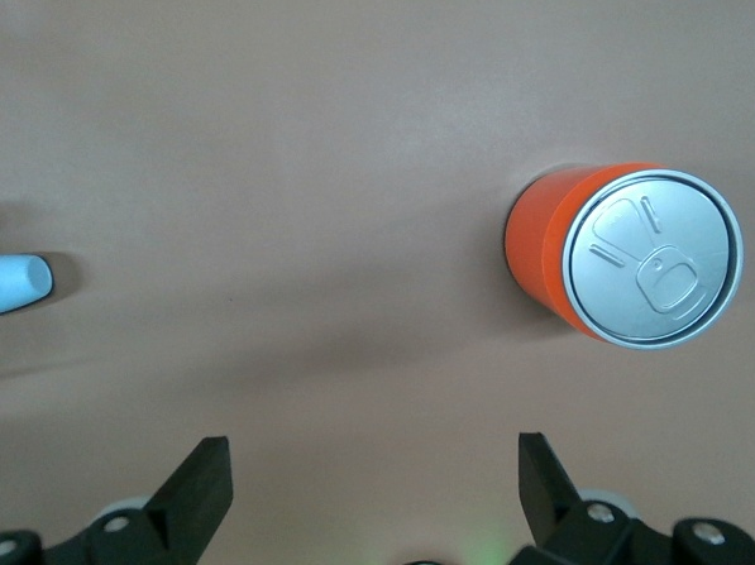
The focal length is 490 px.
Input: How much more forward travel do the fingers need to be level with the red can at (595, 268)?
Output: approx. 27.4 centimeters
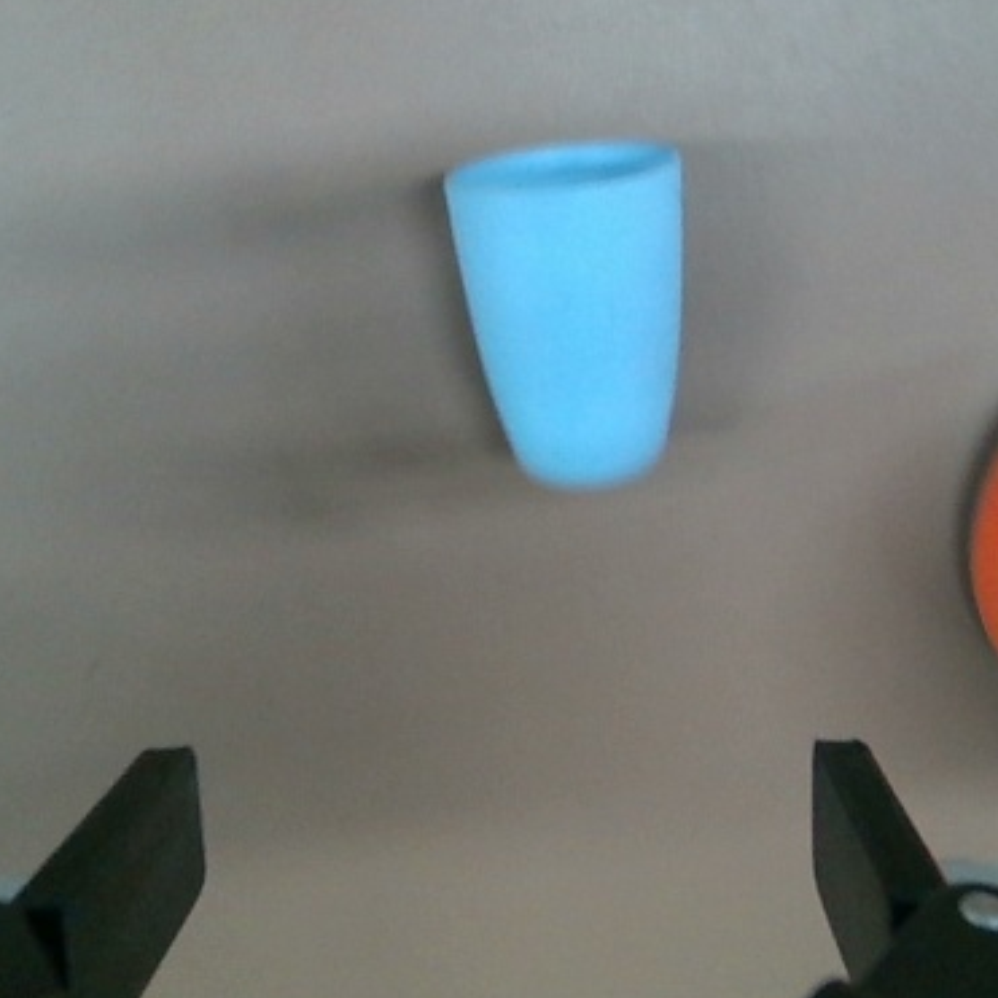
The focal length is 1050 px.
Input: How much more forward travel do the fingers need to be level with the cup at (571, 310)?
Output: approx. 17.4 centimeters
